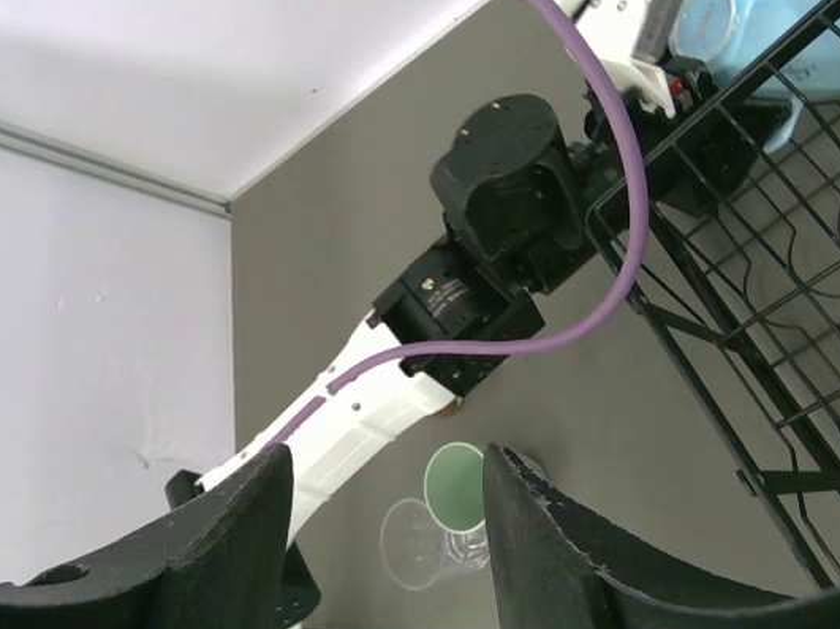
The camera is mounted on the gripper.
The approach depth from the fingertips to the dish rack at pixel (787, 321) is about twenty-four centimetres.
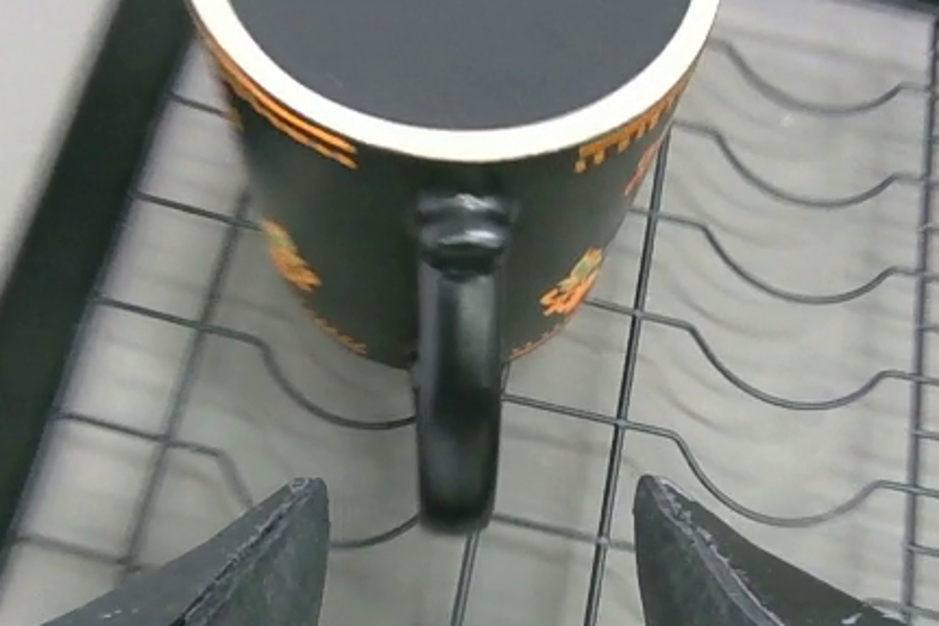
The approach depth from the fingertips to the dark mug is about six centimetres.
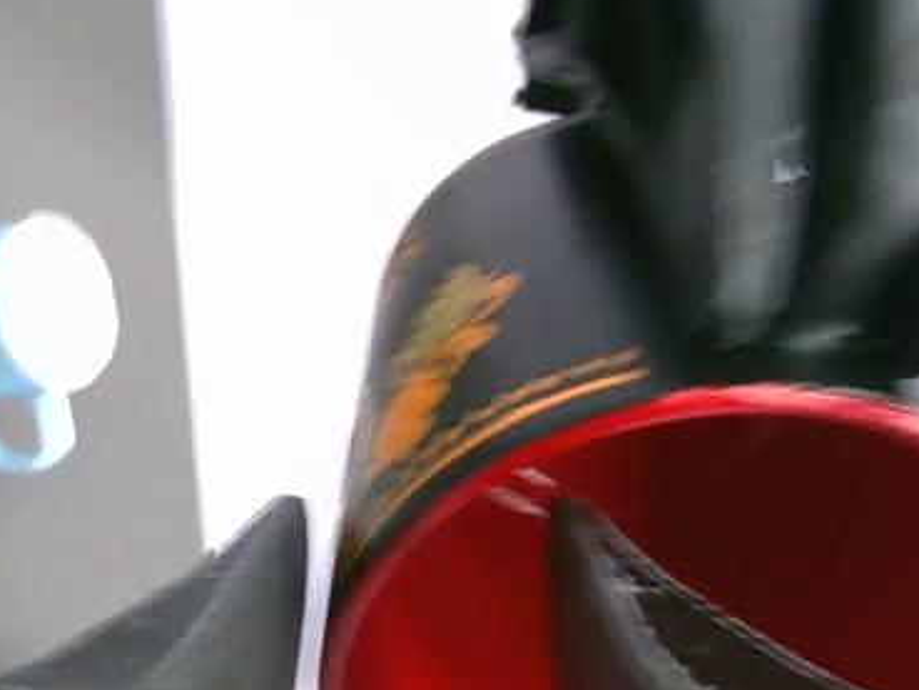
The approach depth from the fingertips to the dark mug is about one centimetre.
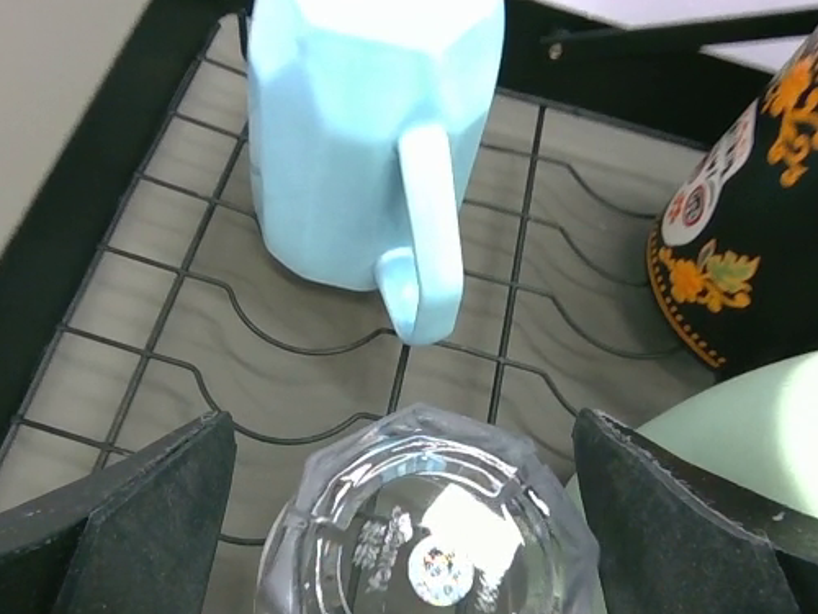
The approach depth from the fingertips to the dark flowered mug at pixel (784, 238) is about seven centimetres.
